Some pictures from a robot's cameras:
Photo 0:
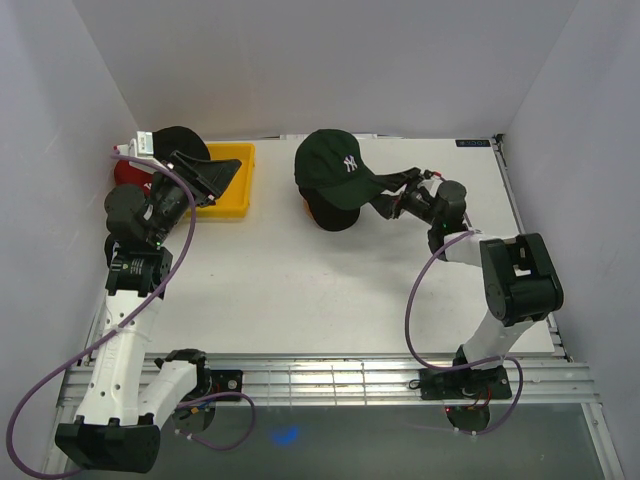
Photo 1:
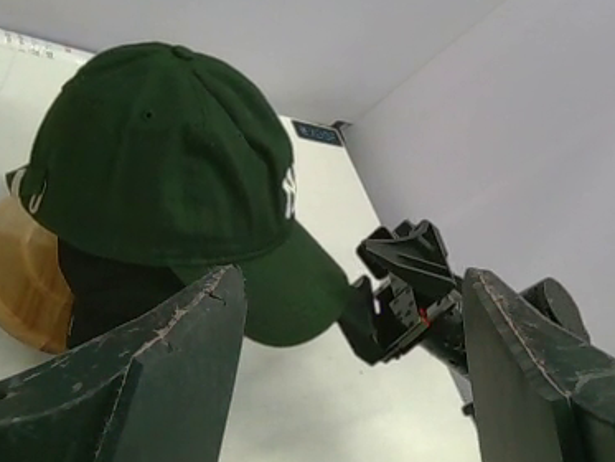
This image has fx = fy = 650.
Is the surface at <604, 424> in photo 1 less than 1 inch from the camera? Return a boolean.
false
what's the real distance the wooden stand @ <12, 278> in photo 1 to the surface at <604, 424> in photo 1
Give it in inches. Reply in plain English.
I'd say 20.9 inches.
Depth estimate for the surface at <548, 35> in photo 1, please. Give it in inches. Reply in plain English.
Its depth is about 34.9 inches.
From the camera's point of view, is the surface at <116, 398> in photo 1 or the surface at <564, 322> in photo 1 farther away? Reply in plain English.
That's the surface at <564, 322> in photo 1.
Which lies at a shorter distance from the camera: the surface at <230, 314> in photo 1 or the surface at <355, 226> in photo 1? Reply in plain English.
That would be the surface at <230, 314> in photo 1.
